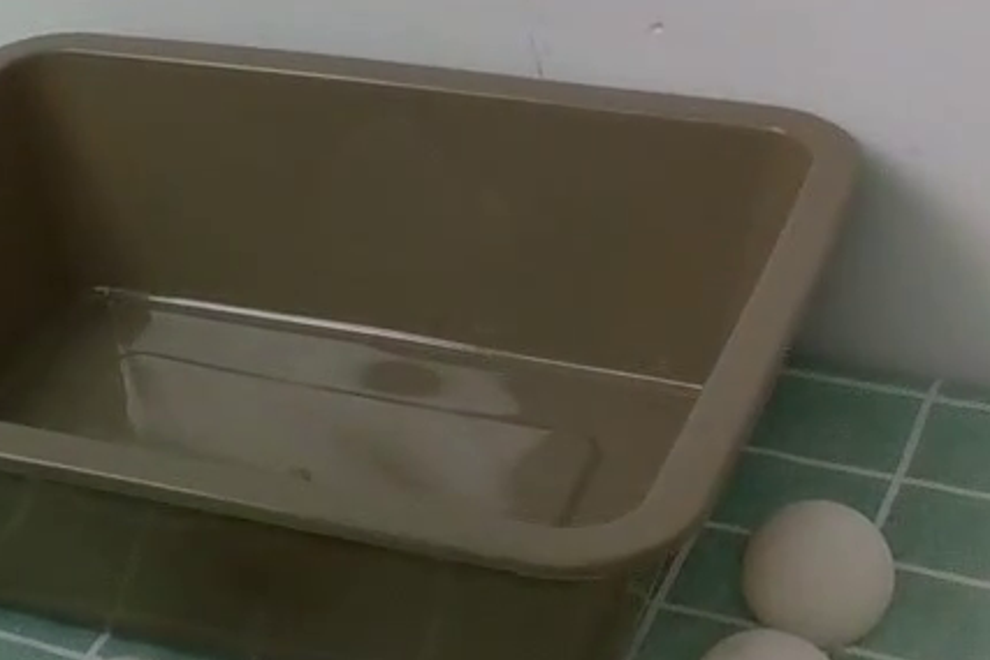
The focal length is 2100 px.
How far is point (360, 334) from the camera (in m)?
0.724
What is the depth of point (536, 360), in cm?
69.7
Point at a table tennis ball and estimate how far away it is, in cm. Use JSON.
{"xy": [817, 563], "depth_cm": 55.6}
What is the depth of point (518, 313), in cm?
69.4
